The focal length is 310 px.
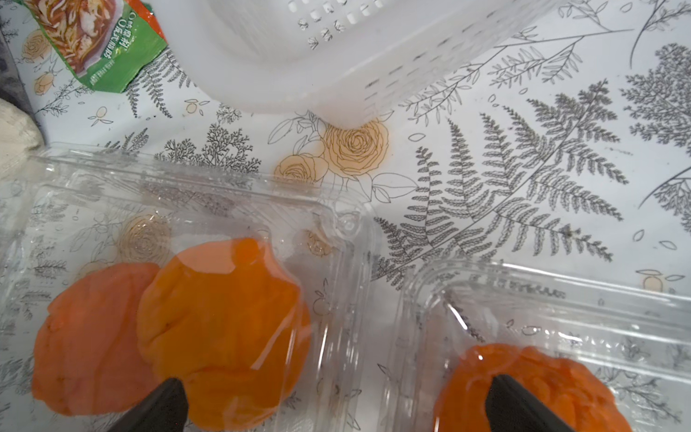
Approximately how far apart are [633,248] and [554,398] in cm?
8.7

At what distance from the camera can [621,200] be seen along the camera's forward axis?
160mm

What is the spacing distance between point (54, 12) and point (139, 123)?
123 millimetres

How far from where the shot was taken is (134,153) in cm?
20.8

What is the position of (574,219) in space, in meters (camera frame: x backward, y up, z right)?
(-0.161, -0.002, 0.114)

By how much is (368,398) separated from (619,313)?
12.4cm

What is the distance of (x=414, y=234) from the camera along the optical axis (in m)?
0.171

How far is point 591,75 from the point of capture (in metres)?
0.173

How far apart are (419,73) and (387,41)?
73mm

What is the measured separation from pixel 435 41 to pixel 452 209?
0.337ft

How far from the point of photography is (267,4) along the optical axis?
0.671 ft

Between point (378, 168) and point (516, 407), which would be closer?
point (516, 407)

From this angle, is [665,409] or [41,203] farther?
[41,203]

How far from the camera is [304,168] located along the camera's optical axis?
0.615 ft

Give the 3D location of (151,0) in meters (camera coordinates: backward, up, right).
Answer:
(-0.093, 0.062, -0.060)

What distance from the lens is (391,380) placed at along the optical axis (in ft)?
0.520

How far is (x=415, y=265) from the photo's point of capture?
6.60 inches

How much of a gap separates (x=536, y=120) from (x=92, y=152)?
0.936 feet

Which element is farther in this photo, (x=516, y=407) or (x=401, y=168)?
(x=401, y=168)

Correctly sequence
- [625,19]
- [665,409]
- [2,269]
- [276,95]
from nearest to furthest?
1. [276,95]
2. [665,409]
3. [625,19]
4. [2,269]

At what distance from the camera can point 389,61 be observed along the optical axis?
79 millimetres

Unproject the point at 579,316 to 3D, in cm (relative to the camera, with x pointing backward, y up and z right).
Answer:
(-15.3, -4.4, 11.0)

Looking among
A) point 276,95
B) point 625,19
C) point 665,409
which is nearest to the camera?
point 276,95
